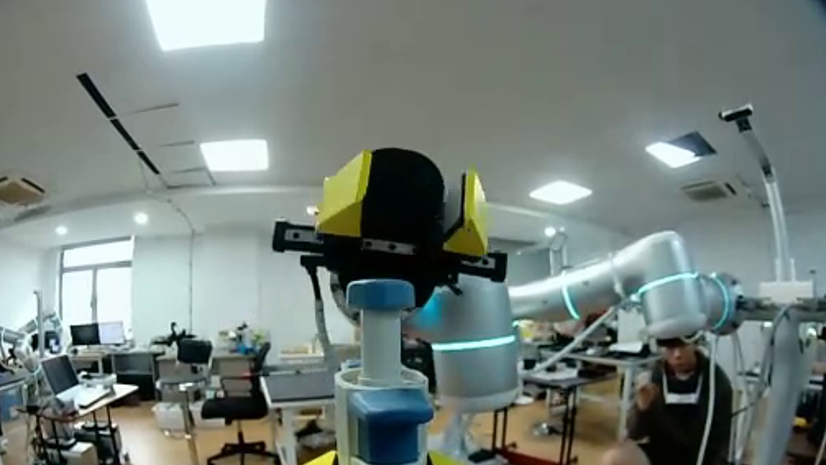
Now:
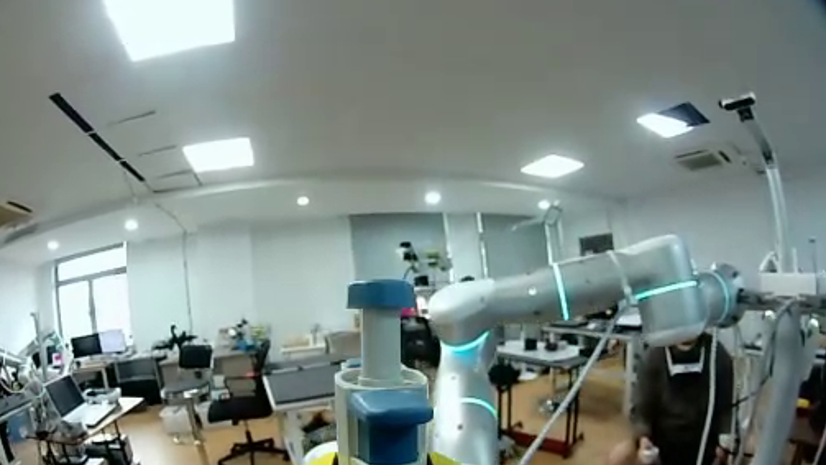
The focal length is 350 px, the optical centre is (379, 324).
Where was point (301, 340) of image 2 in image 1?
[300, 349]
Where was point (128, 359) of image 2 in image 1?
[126, 351]
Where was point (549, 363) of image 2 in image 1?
[546, 383]
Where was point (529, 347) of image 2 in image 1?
[527, 366]
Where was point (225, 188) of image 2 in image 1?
[238, 189]
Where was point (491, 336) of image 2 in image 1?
moved
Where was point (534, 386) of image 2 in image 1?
[530, 410]
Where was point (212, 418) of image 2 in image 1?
[206, 414]
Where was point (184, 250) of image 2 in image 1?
[191, 249]
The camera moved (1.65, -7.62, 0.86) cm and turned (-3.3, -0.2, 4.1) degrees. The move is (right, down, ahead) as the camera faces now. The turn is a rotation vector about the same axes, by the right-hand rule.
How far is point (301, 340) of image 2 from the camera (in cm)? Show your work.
Match in image 1: (300, 349)
Lens distortion: small
With the camera's turn undone = (300, 349) rotated by (3.3, 0.2, -4.1) degrees = (303, 334)
Shift in y = 334 - 340 = -6 px, too small to triangulate
Depth by eye ≈ 380.3 cm
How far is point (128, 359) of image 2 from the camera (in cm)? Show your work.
Match in image 1: (126, 351)
Lens distortion: too large to triangulate
Depth by eye ≈ 405.8 cm
